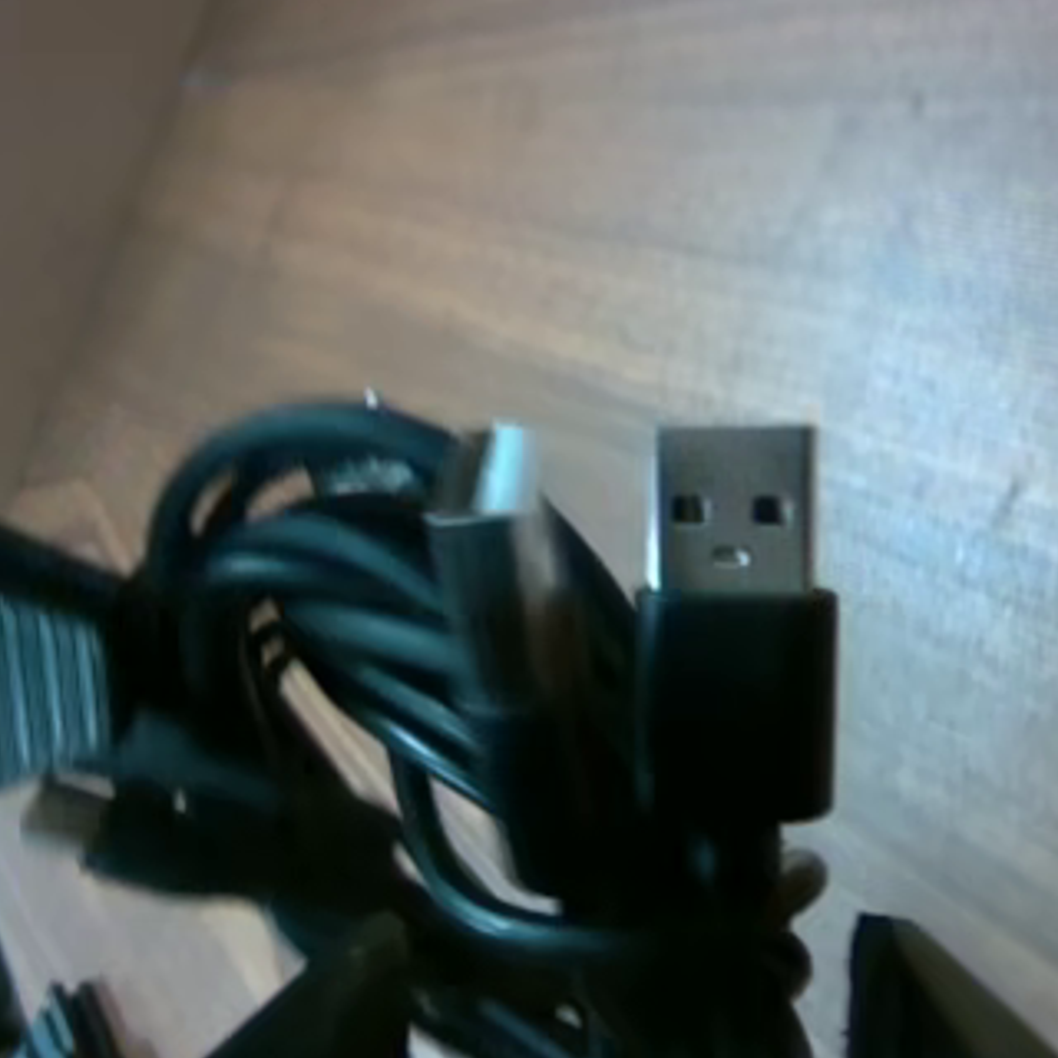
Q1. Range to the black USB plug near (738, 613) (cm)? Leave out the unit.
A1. 8.3

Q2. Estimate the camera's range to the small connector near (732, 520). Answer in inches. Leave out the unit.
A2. 3.3

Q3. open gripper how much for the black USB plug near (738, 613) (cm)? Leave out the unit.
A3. 1.5

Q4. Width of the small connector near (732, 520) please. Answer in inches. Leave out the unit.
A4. 0.5

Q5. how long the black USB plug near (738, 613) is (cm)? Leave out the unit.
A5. 3.3

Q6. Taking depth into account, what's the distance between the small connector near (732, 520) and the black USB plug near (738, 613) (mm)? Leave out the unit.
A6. 7

